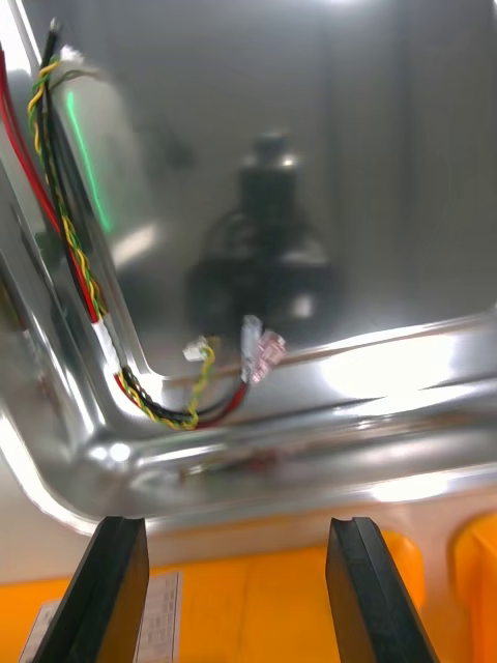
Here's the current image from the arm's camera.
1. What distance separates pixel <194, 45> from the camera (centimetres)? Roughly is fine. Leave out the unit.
13
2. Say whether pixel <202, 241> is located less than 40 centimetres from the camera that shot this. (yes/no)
Yes
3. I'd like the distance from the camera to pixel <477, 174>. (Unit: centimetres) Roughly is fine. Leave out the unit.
14
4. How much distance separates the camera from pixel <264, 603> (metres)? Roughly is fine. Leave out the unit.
0.18
